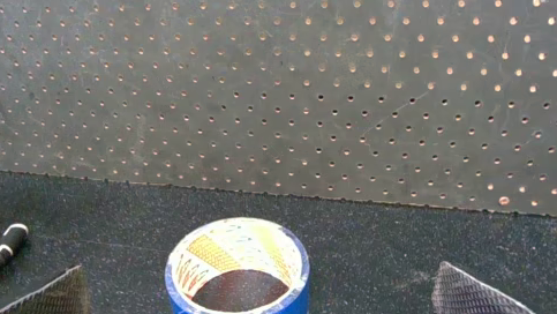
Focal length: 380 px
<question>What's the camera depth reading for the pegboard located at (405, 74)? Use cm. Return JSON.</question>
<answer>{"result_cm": 31.5}</answer>
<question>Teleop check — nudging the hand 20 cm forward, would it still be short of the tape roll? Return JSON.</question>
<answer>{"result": false}</answer>
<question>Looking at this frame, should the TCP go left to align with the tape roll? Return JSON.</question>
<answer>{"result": true}</answer>
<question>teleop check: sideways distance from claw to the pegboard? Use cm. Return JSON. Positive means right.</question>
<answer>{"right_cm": 11.6}</answer>
